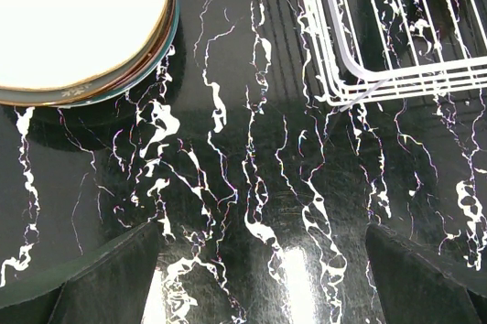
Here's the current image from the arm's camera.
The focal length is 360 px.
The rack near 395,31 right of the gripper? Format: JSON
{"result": true}
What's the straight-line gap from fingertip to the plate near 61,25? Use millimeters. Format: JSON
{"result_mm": 255}
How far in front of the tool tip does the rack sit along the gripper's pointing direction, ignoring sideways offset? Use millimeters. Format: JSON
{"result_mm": 307}
